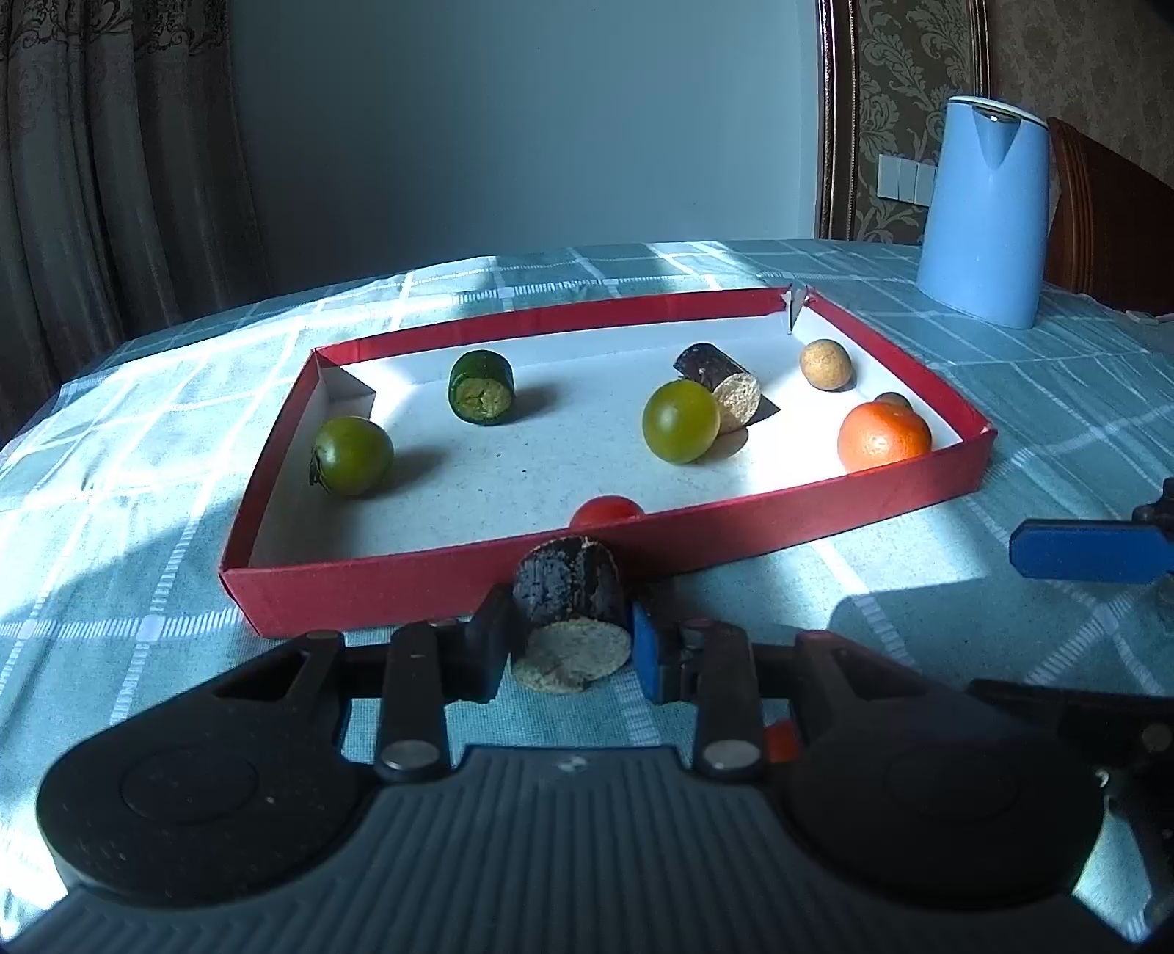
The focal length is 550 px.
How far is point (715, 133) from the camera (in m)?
0.92
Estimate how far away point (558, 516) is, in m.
0.21
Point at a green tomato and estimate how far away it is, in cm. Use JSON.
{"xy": [682, 415], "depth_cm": 22.3}
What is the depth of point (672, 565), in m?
0.18
